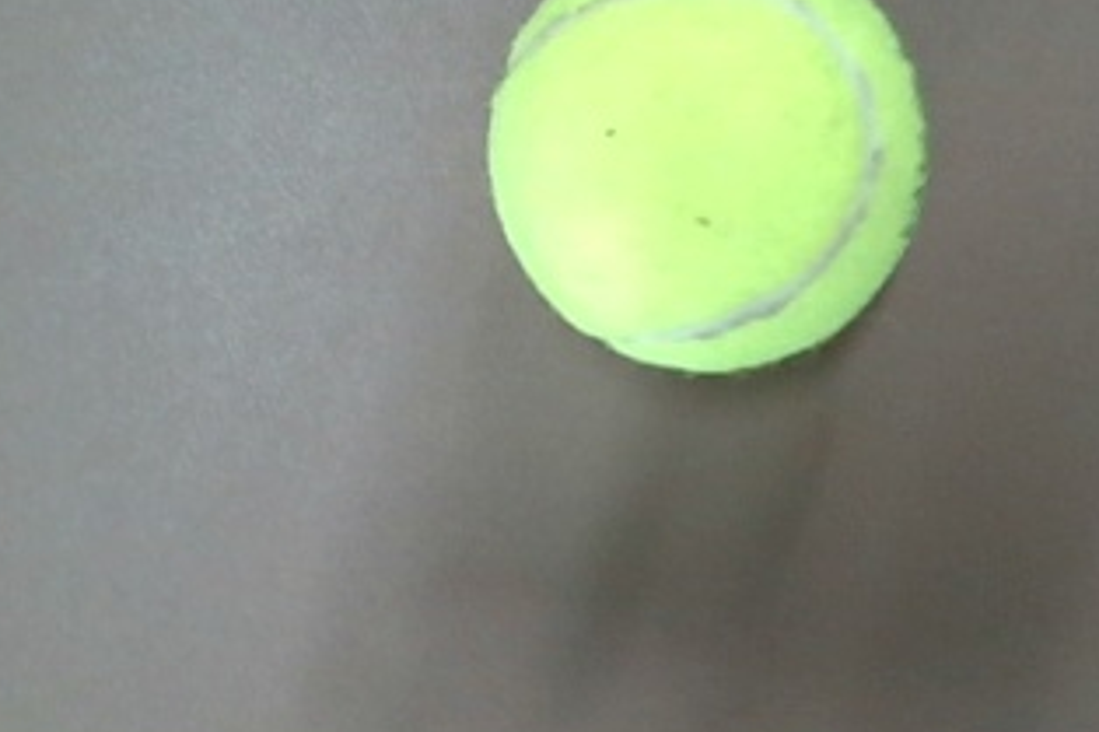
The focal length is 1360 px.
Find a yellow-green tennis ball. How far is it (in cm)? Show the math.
Location: (705, 106)
Opposite edges: (503, 218), (911, 82)
Size in the image = √((911 - 503)² + (218 - 82)²) = 430 px
Physical size ≈ 6.3 cm
Distance = focal length × physical size / size in the image = 1360 × 6.3 / 430 = 19.9 cm
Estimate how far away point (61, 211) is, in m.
0.233
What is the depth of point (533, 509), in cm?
24.4
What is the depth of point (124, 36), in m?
0.230
